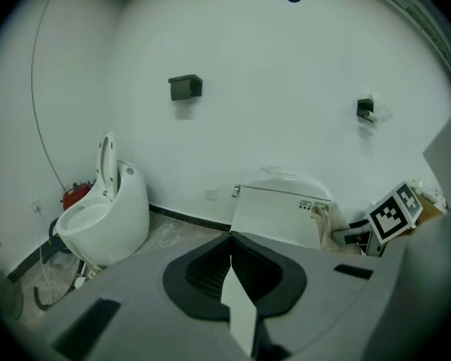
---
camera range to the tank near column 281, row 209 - 42 centimetres
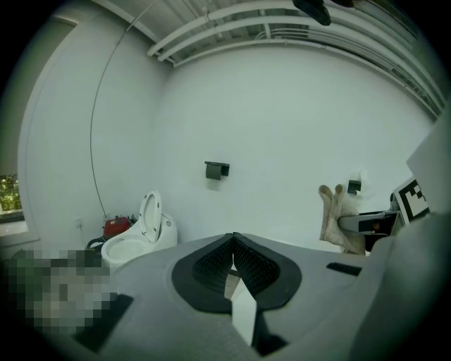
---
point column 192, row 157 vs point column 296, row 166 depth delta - 29 centimetres
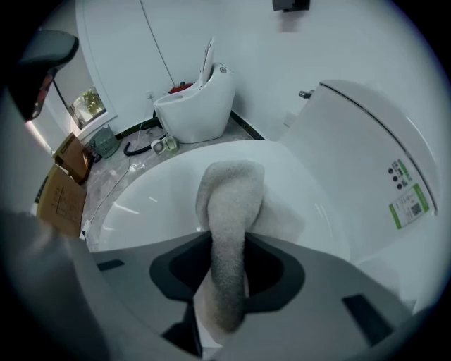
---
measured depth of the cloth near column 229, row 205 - 10 centimetres
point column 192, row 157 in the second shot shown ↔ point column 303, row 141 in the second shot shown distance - 95 centimetres
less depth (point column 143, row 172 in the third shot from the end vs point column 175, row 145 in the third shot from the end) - point column 175, row 145 in the third shot from the end
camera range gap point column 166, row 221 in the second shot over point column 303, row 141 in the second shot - 11 centimetres
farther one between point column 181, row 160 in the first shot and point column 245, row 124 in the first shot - point column 181, row 160 in the first shot
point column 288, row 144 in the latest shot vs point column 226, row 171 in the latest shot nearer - point column 226, row 171 in the latest shot
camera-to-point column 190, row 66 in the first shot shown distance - 53 centimetres
